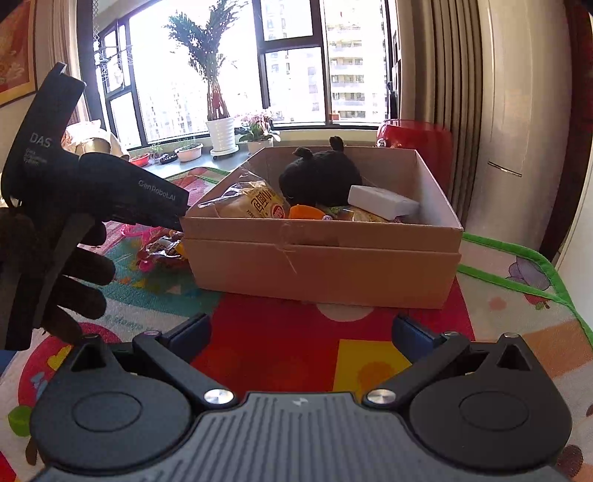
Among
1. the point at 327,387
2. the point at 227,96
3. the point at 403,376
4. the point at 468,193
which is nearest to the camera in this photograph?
the point at 403,376

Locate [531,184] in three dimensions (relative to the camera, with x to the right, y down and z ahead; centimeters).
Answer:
(75.5, -21.8, 64.8)

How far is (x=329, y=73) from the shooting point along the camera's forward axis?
2.464 metres

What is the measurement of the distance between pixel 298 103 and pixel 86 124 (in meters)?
2.174

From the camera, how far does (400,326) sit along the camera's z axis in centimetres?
11.7

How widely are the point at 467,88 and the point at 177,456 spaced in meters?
1.181

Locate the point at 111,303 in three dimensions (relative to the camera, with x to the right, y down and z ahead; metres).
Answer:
(-0.181, 0.050, 0.217)

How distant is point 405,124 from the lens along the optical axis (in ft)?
2.655

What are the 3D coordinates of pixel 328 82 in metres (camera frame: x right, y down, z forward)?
(0.292, -1.768, 2.515)

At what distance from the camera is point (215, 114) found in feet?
8.339

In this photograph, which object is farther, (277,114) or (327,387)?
(277,114)

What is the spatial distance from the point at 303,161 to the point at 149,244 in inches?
7.54

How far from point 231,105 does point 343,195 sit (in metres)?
2.958

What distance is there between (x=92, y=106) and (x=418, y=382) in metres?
2.464

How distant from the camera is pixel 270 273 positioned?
198mm

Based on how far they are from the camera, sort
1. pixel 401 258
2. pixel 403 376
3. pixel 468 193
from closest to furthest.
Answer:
pixel 403 376, pixel 401 258, pixel 468 193

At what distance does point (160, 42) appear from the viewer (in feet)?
7.947

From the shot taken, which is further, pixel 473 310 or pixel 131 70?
pixel 131 70

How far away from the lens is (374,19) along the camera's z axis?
79.11 inches

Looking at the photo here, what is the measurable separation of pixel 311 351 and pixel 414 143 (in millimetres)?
764

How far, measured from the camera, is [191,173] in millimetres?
520

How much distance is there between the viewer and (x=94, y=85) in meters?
1.444
